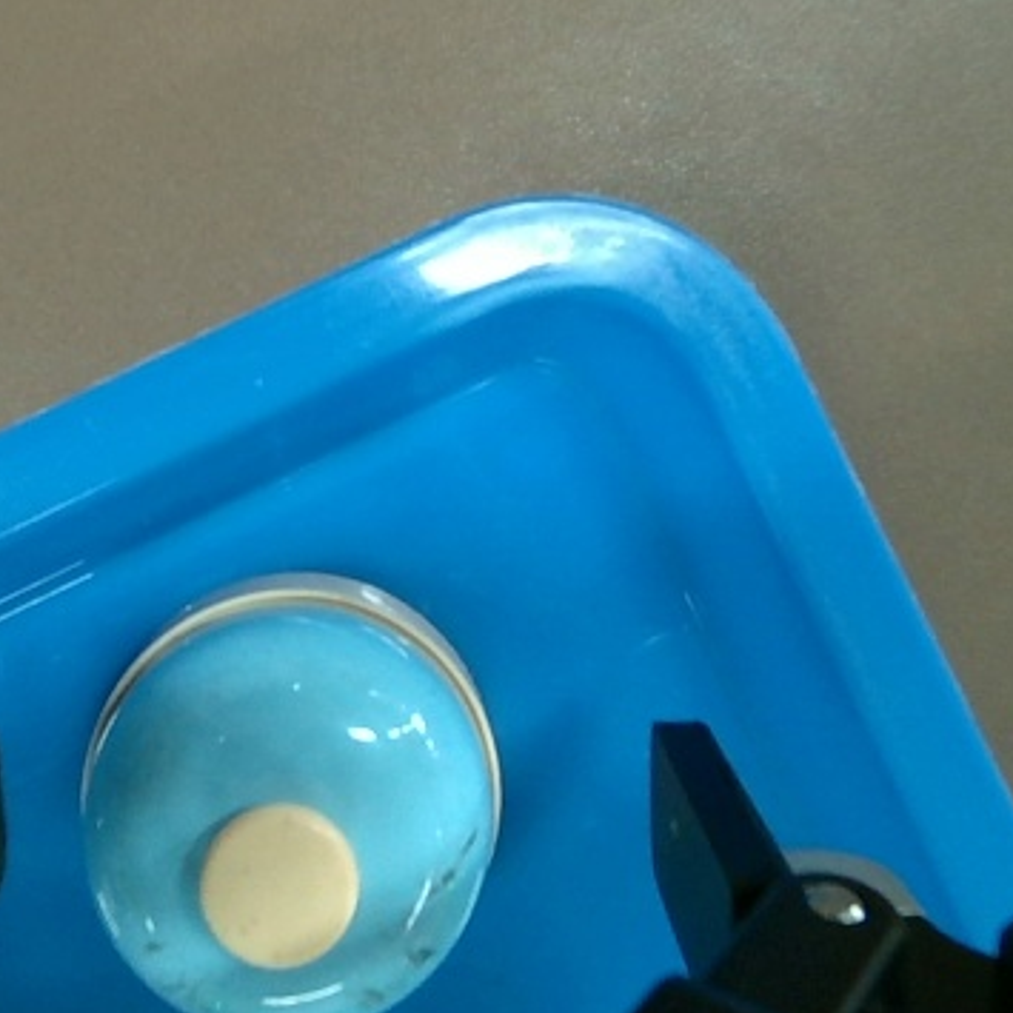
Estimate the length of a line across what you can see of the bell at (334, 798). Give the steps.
Real size: about 5.9 cm
Opposite edges: (84, 798), (500, 798)
Size in pixels = 500 - 84 = 416 px
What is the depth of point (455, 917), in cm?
15.1
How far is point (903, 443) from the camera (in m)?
0.190
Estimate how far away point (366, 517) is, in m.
0.184
